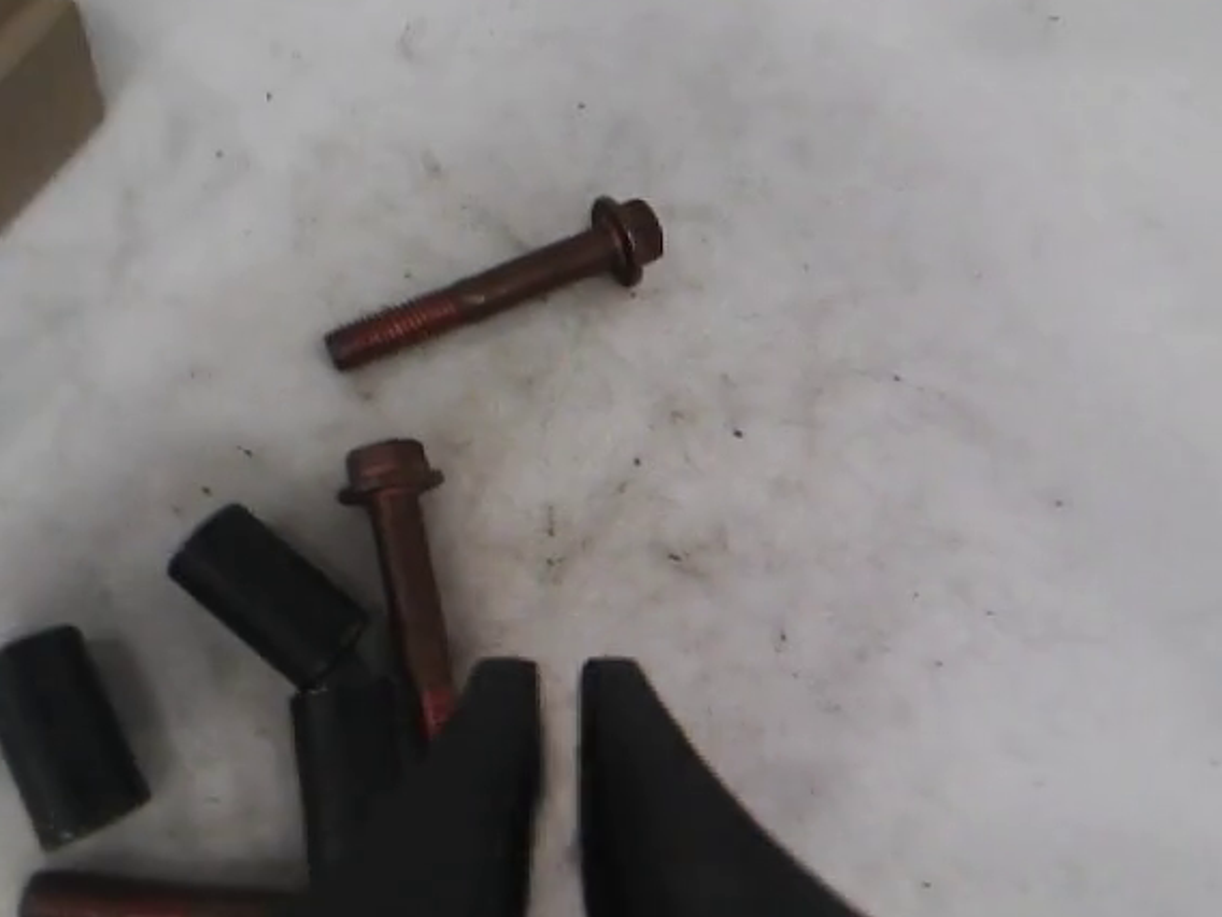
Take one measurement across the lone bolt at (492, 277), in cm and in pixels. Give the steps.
Physical size ≈ 6.7 cm
Edges: (357, 318), (662, 228)
Size in pixels = sqrt((662 - 357)^2 + (318 - 228)^2) = 318 px
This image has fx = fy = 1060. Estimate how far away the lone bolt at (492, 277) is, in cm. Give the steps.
Distance from the camera = focal length * physical size / size in pixels = 1060 * 6.7 / 318 = 22.3 cm
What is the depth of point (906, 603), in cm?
22.4
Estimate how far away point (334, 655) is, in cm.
18.6
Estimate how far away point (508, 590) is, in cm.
21.1
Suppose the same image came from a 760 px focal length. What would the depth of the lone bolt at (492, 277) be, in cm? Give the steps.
Distance from the camera = focal length * physical size / size in pixels = 760 * 6.7 / 318 = 16.0 cm
